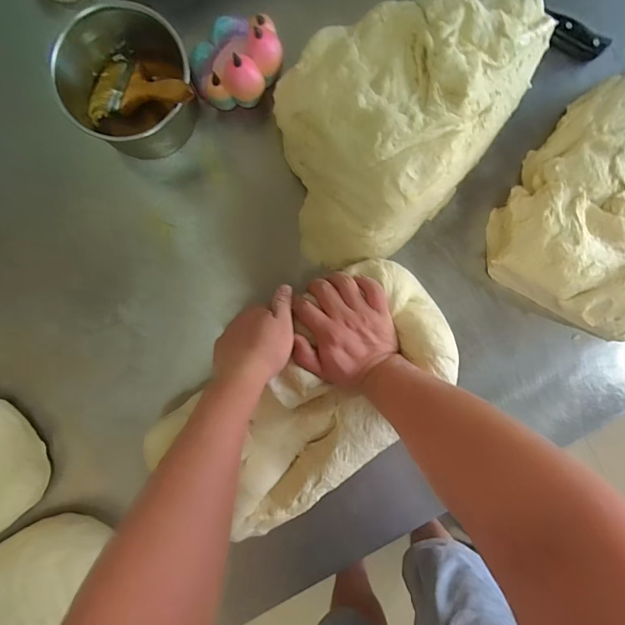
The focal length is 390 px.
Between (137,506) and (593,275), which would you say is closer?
(137,506)

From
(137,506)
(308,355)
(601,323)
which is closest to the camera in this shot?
(137,506)

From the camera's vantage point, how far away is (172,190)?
1.835 ft

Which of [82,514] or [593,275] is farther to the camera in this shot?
[82,514]

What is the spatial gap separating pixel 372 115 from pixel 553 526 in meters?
0.415

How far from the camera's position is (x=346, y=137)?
458mm

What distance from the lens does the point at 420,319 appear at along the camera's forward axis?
18.68 inches

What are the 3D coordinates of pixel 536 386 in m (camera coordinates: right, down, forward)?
(0.325, 0.108, 0.572)

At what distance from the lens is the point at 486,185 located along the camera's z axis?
0.564 m

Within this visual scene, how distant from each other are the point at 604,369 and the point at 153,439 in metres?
0.634

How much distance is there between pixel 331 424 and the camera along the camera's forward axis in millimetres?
496

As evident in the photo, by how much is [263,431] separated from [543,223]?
0.429 meters

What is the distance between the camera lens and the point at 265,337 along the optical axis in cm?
42.6

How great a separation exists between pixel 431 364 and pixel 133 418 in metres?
0.423

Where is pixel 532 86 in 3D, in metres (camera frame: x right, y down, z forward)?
(0.306, -0.315, 0.548)

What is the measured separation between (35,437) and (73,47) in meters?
0.504

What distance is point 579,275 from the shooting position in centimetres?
48.5

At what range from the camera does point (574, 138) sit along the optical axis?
1.639 feet

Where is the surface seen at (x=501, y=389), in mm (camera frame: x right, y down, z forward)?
(274, 112, 571)

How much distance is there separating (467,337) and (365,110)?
1.107 ft

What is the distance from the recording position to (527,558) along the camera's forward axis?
0.774ft

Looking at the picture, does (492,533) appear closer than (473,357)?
Yes

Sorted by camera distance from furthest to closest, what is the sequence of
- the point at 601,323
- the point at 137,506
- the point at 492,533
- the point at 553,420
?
the point at 553,420 > the point at 601,323 > the point at 137,506 > the point at 492,533
